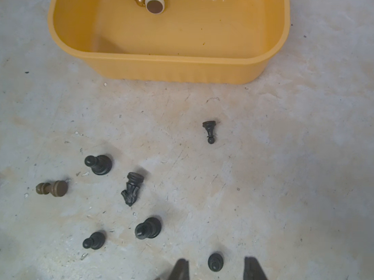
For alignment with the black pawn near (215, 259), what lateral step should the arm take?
Left 0.004 meters
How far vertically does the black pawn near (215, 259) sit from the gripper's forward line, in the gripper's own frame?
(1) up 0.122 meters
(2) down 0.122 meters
(2)
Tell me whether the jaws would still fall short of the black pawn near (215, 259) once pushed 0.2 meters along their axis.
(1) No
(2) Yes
(1)
